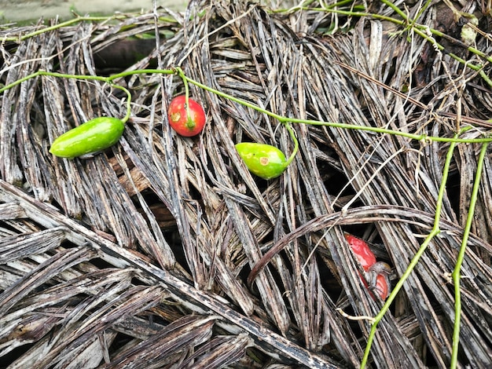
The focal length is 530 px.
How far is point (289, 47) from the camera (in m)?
0.40
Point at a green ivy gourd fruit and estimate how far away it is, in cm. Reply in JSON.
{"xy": [88, 137], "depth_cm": 35.3}
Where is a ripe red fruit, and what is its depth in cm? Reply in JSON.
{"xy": [371, 266], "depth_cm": 33.1}
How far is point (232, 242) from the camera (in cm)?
34.5
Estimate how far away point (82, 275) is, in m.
0.34
